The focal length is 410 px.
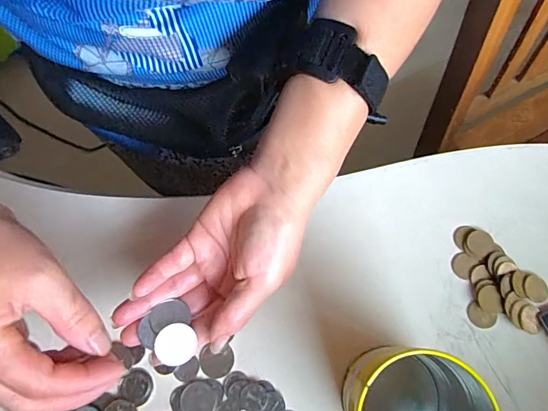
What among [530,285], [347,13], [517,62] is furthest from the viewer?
[517,62]

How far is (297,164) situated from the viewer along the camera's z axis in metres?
0.245

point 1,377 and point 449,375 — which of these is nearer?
point 1,377

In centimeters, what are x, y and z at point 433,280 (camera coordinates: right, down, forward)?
(12.2, 5.7, 30.7)

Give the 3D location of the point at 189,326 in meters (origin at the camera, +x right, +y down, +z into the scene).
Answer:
(-0.052, 0.075, 0.261)

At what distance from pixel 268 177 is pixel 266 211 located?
0.021m

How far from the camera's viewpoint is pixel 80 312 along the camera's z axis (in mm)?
224

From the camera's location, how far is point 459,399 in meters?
0.256

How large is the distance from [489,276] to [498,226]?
42 mm

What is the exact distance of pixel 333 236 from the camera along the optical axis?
32.2cm

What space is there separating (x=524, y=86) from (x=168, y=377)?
619 millimetres

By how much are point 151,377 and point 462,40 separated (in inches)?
18.04

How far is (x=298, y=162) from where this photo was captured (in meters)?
0.244

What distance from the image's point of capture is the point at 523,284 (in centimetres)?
29.1

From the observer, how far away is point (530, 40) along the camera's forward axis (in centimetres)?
49.6

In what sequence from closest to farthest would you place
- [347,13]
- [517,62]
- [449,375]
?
[347,13]
[449,375]
[517,62]

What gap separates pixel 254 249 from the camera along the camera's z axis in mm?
239

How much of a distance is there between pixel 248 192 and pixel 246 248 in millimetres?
33

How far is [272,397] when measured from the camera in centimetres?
28.8

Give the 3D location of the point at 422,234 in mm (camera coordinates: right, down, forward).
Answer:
(117, 23, 320)

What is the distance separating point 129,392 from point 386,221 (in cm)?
22.6

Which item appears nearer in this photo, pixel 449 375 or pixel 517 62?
pixel 449 375

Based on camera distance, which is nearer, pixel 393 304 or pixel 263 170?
pixel 263 170
